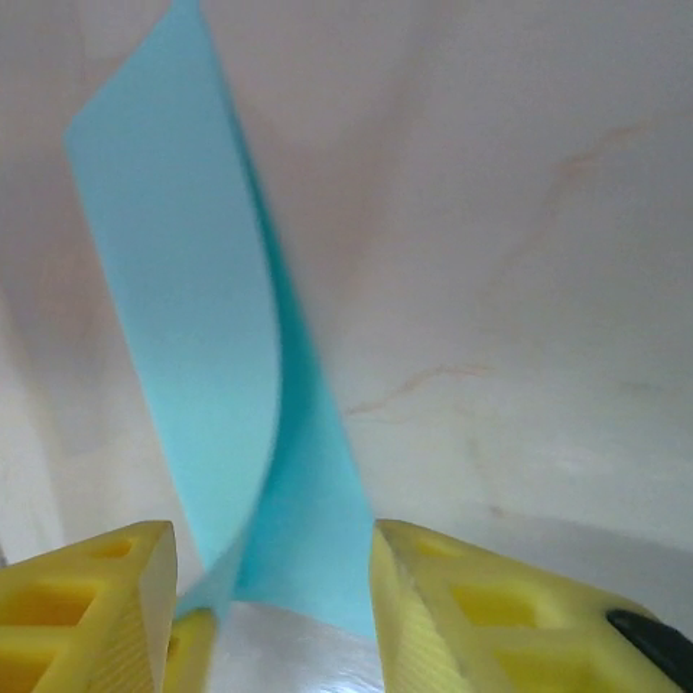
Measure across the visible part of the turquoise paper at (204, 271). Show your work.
True size ≈ 19.9 cm
Edge pixels: (147, 39), (287, 608)
Apparent size = √((287 - 147)² + (608 - 39)²) = 586 px
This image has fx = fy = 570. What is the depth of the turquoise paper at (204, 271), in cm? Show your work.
Depth = focal length × true size / apparent size = 570 × 19.9 / 586 = 19.4 cm
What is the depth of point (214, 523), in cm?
23.5
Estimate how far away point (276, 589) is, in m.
0.215
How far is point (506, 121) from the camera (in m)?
0.100
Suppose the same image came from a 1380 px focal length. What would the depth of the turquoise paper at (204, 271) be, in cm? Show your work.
Depth = focal length × true size / apparent size = 1380 × 19.9 / 586 = 46.9 cm
